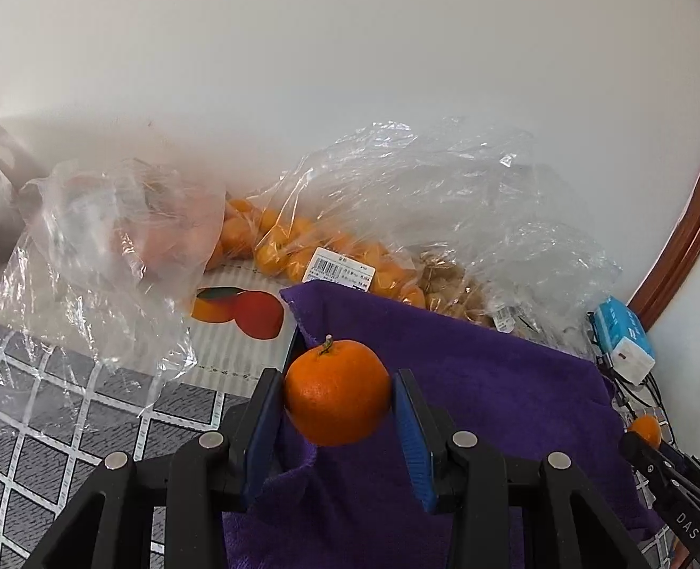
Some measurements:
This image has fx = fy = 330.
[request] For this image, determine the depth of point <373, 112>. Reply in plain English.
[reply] Around 0.303 m.
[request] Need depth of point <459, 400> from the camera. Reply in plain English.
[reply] Roughly 0.241 m from the viewpoint.
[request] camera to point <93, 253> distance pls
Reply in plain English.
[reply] Approximately 0.178 m.
